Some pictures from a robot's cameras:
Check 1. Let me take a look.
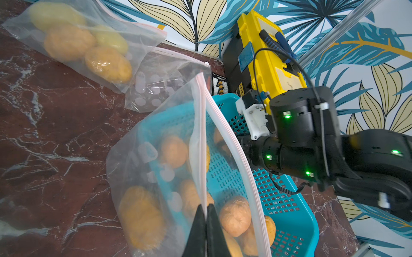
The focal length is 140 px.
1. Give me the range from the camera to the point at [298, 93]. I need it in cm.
19.0
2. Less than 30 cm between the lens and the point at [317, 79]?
Nope.
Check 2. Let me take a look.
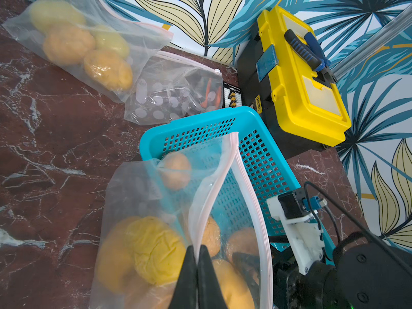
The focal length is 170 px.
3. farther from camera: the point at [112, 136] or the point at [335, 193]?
point at [335, 193]
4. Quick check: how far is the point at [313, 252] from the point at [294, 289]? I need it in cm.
4.9
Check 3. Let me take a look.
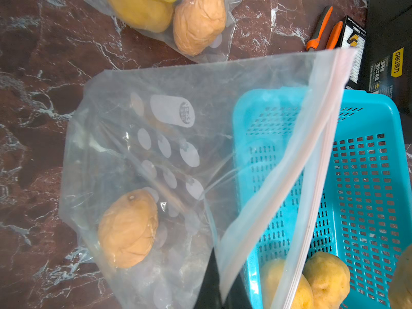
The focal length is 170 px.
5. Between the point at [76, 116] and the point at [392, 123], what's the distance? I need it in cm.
44.5
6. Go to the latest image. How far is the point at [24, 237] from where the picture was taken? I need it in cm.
22.4
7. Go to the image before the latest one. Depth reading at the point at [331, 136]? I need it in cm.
37.6
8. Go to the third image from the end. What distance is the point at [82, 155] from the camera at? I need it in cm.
26.9
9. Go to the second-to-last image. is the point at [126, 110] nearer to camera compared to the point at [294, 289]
Nope.
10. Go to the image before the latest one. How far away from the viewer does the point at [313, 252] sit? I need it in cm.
23.1
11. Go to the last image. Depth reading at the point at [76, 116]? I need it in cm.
24.4
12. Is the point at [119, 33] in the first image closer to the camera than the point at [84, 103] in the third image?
Nope.
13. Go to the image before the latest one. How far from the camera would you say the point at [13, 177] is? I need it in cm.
24.3
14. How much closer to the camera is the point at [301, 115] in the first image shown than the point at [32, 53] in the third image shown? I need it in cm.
6.7
